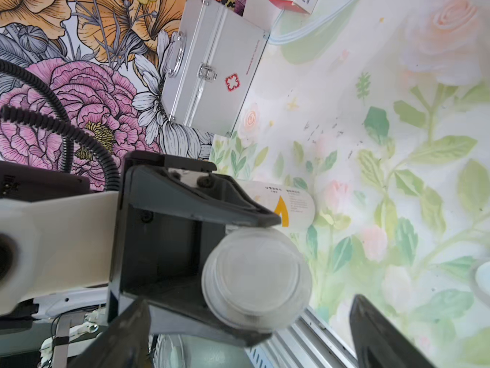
Operator: Is the breadth of the white cap at (256, 276) smaller than 5.8 cm? Write 1 for yes and 0 for no.
Robot: 1
Operator: Find the depth of the white cap at (256, 276).
Robot: 10 cm
